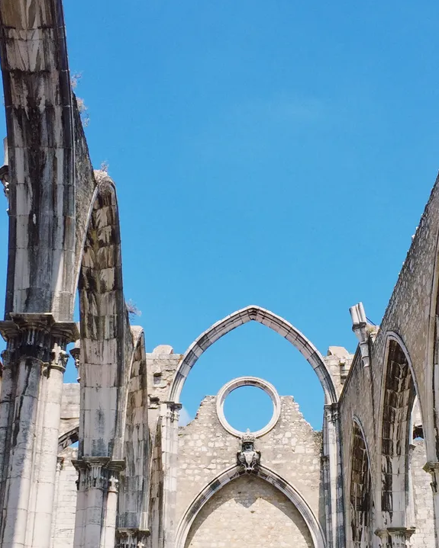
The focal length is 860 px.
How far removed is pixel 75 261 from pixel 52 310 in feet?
2.40

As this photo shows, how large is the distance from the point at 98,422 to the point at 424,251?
5.16m

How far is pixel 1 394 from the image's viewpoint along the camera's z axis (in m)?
8.19

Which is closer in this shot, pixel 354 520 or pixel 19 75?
pixel 19 75

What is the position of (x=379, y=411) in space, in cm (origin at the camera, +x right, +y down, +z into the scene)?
(274, 236, 1459)

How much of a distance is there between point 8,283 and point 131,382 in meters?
6.37

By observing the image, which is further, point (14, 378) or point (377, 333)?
point (377, 333)

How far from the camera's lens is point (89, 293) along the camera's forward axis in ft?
39.6

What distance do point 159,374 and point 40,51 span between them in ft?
40.8

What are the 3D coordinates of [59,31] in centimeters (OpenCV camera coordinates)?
(-153, -231, 849)

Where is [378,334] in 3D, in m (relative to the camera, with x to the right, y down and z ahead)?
(2.83, 1.08, 15.25)

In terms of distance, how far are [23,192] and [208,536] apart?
45.8 ft

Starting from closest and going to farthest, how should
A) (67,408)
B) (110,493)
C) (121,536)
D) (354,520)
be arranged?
(110,493)
(121,536)
(354,520)
(67,408)

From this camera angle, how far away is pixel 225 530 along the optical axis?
20.7 metres

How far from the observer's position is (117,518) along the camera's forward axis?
47.4 ft

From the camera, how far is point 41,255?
8739mm

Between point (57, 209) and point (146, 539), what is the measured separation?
27.8 feet

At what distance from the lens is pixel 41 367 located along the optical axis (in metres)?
8.23

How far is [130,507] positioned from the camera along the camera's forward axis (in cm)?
1494

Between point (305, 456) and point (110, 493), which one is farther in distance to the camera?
point (305, 456)

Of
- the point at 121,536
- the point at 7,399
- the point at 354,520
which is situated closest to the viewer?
the point at 7,399

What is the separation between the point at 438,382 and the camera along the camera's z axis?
11.3 m

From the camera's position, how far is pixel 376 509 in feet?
47.9
